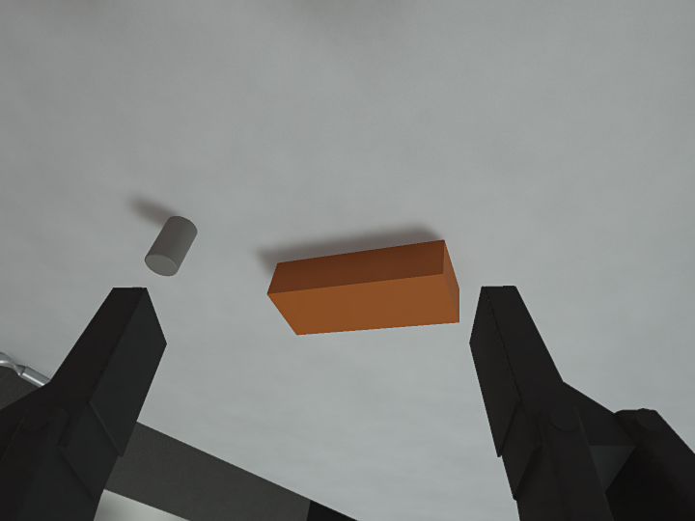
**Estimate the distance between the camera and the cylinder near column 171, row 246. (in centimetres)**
24.0 cm

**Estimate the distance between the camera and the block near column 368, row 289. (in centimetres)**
23.8 cm

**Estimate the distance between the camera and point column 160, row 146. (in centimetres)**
22.1 cm

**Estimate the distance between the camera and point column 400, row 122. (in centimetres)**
19.3 cm

